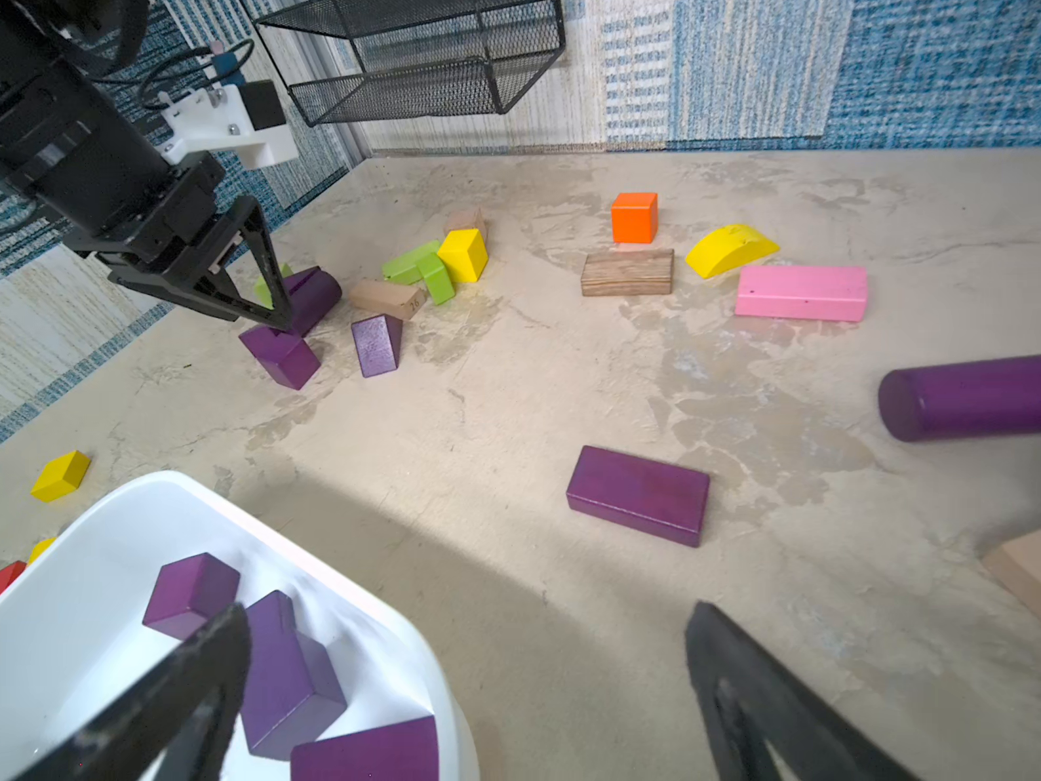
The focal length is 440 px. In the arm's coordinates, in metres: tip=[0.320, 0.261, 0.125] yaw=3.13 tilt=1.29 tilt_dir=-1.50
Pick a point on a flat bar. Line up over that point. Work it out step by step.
Flat bar: at (637, 496)
Going straight down, the gripper lands at: (557, 747)
Gap right in the picture ≈ 0.052 m
Gap up in the picture ≈ 0.082 m
Picture right, in the arm's axes = (cos(yaw), sin(yaw)) = (cos(3.13), sin(3.13)) = (-1.000, 0.012)
Picture up, in the arm's axes = (-sin(yaw), cos(yaw)) = (-0.012, -1.000)
Move = gap right · picture right + gap up · picture up = 0.052 · (-1.000, 0.012) + 0.082 · (-0.012, -1.000) = (-0.053, -0.081) m
New position = tip + move = (0.320, 0.261) + (-0.053, -0.081) = (0.267, 0.180) m
Distance to move = √((-0.053)² + (-0.081)²) = 0.097 m
Lined up before the move (within 0.02 m)? 0.097 ≥ 0.02, so no
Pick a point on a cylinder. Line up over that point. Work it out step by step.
Cylinder: at (992, 394)
Going straight down, the gripper lands at: (557, 747)
Gap right in the picture ≈ 0.191 m
Gap up in the picture ≈ 0.091 m
Picture right, in the arm's axes = (cos(yaw), sin(yaw)) = (cos(3.13), sin(3.13)) = (-1.000, 0.012)
Picture up, in the arm's axes = (-sin(yaw), cos(yaw)) = (-0.012, -1.000)
Move = gap right · picture right + gap up · picture up = 0.191 · (-1.000, 0.012) + 0.091 · (-0.012, -1.000) = (-0.192, -0.089) m
New position = tip + move = (0.320, 0.261) + (-0.192, -0.089) = (0.128, 0.172) m
Distance to move = √((-0.192)² + (-0.089)²) = 0.212 m
Lined up before the move (within 0.02 m)? 0.212 ≥ 0.02, so no
